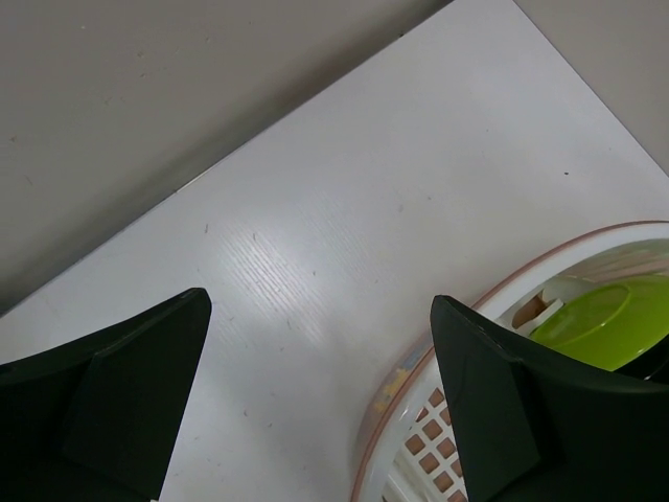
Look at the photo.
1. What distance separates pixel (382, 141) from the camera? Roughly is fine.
roughly 45 centimeters
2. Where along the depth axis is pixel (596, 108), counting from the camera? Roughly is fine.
roughly 48 centimeters
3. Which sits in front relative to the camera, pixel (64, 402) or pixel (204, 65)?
pixel (64, 402)
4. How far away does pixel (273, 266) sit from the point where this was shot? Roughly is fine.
roughly 41 centimeters
